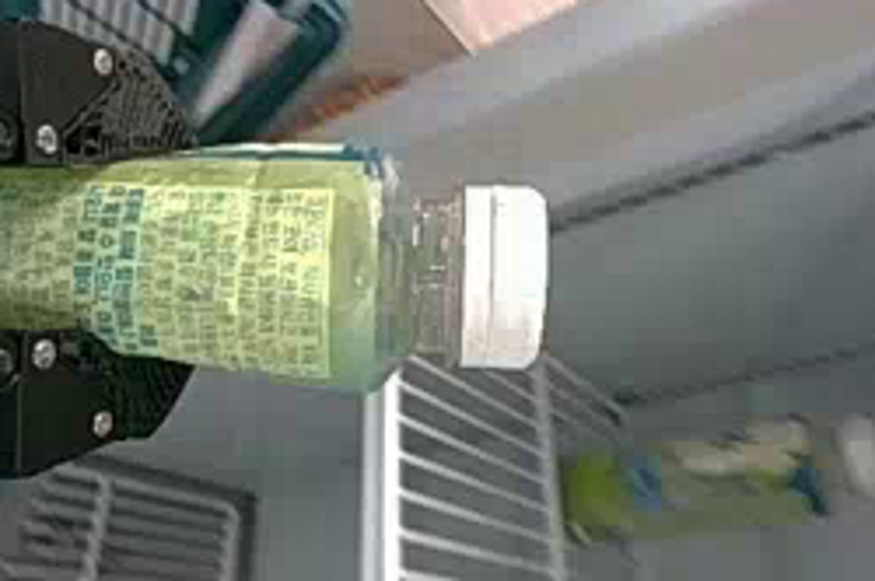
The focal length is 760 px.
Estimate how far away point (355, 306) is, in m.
0.133
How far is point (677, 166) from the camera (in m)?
0.350
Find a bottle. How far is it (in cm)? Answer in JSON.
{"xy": [239, 257], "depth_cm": 13.1}
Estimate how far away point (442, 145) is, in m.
0.333
